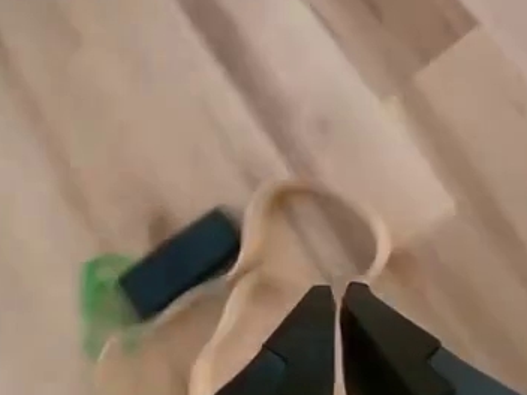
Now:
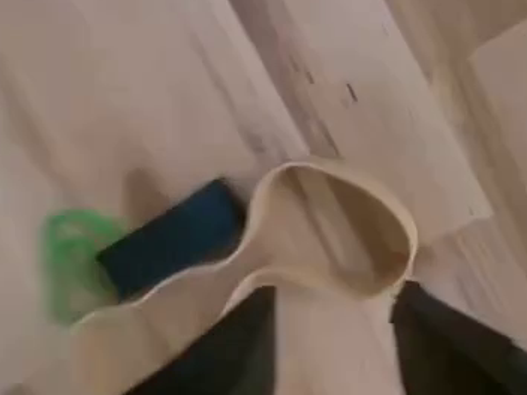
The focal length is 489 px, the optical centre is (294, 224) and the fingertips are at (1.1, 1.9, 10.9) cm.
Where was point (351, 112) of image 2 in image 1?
[322, 139]
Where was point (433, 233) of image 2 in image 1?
[406, 234]
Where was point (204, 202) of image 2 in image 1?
[206, 228]
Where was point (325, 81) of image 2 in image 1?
[300, 116]
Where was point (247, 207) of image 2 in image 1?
[241, 227]
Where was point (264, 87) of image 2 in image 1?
[252, 129]
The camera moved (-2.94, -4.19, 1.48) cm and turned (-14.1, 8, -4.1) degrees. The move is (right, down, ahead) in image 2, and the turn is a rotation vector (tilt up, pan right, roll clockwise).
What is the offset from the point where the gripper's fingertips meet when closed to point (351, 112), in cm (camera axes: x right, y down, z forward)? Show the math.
Same point in image 1: (322, 139)
Lens distortion: small
Without the rotation = (322, 139) rotated by (14.1, -8, 4.1) degrees = (264, 6)
Parallax in y = 6 − 112 = -106 px
Pixels from centre = 6 − 224 = -218 px
Depth = (focal length × move down − pixels from centre × move ahead) ÷ parallax = (489 × (-4.19) − (-218) × 1.48) ÷ (-106) = (-2048.91 − (-322.64)) ÷ (-106) = -1726.27 ÷ (-106) = 16.3 cm
Right of the camera = (x − centre x) × depth ÷ focal length = (351 − 294) × 16.3 ÷ 489 = 1.9 cm
Down from the camera = (y − centre y) × depth ÷ focal length = (112 − 224) × 16.3 ÷ 489 = -3.7 cm
Offset = (right, down, depth) − fingertips = (1.9, -3.7, 16.3) − (1.1, 1.9, 10.9) = (0.8, -5.6, 5.4) cm
Between the fingers? no
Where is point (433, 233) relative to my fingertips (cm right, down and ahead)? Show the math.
Same point in image 1: (406, 234)
Lens distortion: small
Without the rotation = (406, 234) rotated by (14.1, -8, 4.1) degrees = (341, 118)
Parallax in y = 118 − 233 = -115 px
Pixels from centre = 118 − 224 = -106 px
Depth = (focal length × move down − pixels from centre × move ahead) ÷ parallax = (489 × (-4.19) − (-106) × 1.48) ÷ (-115) = (-2048.91 − (-156.88)) ÷ (-115) = -1892.03 ÷ (-115) = 16.5 cm
Right of the camera = (x − centre x) × depth ÷ focal length = (433 − 294) × 16.5 ÷ 489 = 4.7 cm
Down from the camera = (y − centre y) × depth ÷ focal length = (233 − 224) × 16.5 ÷ 489 = 0.3 cm
Offset = (right, down, depth) − fingertips = (4.7, 0.3, 16.5) − (1.1, 1.9, 10.9) = (3.6, -1.6, 5.6) cm
Between the fingers? no
